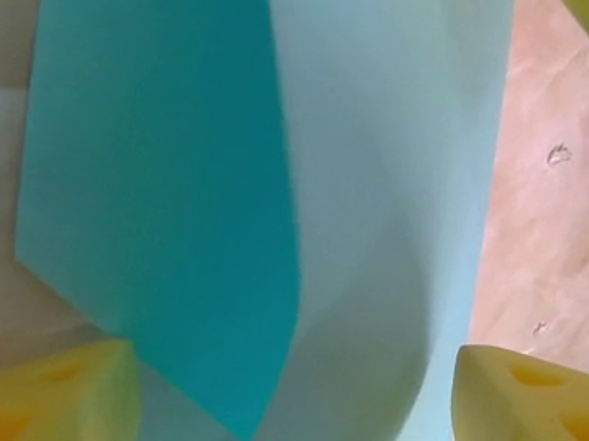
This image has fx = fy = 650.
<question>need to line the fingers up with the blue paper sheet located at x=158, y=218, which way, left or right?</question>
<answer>It's left for the blue paper sheet located at x=158, y=218.</answer>
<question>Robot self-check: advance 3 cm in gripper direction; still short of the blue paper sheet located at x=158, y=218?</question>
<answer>no</answer>
